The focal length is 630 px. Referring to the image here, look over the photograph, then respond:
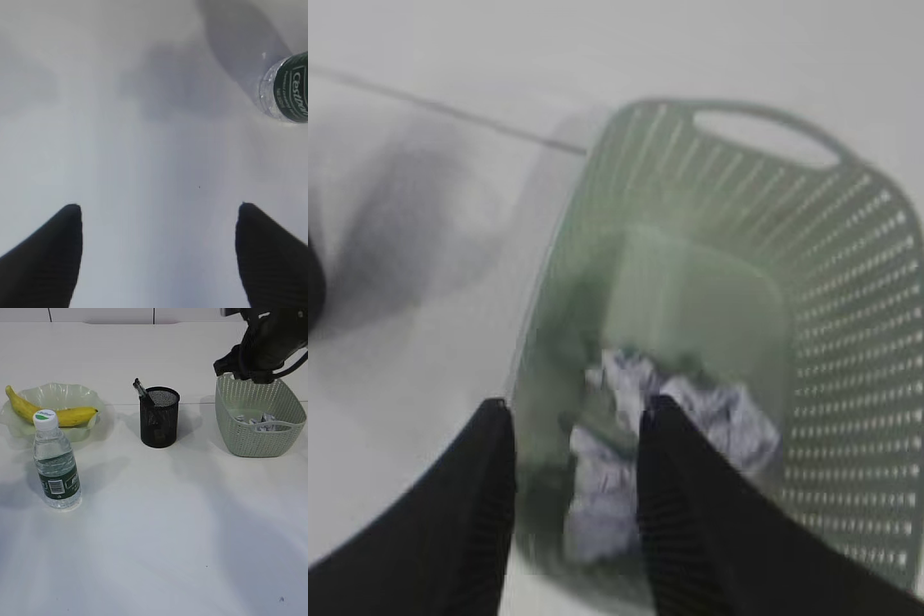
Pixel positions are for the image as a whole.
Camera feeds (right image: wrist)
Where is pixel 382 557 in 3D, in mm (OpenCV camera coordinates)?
(-26, 27, 70)

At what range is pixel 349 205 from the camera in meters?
0.312

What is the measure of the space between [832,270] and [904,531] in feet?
0.435

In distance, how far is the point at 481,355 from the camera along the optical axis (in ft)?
0.990

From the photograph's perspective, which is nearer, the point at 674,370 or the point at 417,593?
the point at 417,593

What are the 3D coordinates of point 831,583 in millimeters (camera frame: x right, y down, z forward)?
(21, 27, 66)

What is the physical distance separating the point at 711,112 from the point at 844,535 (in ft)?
0.829

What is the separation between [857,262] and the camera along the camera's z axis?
0.308 m

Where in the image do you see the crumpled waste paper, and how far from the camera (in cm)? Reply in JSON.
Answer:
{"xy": [734, 426], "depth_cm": 27.3}

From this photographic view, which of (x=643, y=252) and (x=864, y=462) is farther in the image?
(x=643, y=252)

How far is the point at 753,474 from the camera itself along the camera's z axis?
0.313m

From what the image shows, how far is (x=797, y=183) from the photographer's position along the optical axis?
0.987 feet

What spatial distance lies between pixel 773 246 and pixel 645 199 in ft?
0.239

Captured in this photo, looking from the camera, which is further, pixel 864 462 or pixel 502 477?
pixel 864 462

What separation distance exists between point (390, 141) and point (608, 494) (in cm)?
21.4

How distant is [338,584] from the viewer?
0.210ft

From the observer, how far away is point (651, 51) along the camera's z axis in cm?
40.1

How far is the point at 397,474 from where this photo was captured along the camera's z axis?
0.902 ft
